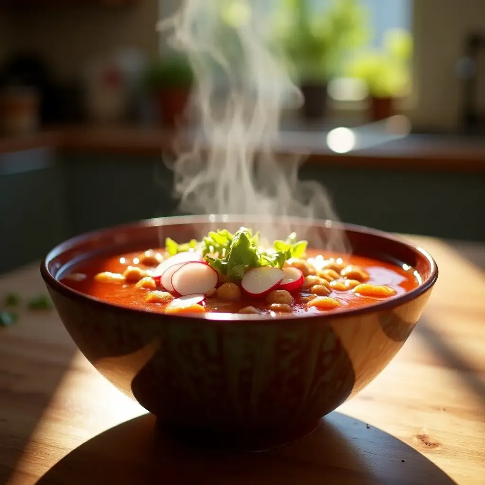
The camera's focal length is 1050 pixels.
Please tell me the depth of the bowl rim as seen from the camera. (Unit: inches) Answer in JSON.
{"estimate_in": 15.0}
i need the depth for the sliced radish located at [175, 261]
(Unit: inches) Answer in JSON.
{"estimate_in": 18.6}
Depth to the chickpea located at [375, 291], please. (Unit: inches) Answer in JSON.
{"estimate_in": 18.1}
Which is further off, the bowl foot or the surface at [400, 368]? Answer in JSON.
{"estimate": "surface at [400, 368]"}
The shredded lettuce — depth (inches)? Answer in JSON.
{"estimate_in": 17.9}
